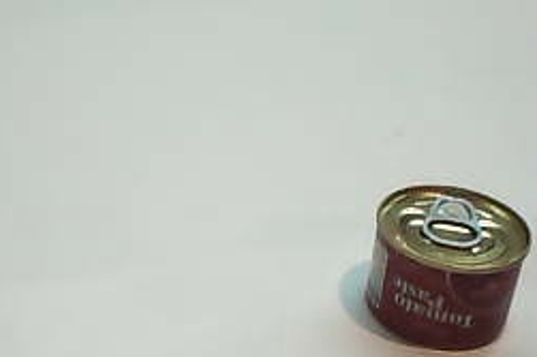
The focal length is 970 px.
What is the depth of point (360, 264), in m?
0.391
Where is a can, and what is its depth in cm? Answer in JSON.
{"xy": [452, 246], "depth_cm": 33.8}
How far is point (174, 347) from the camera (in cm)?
34.3
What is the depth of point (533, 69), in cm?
56.4
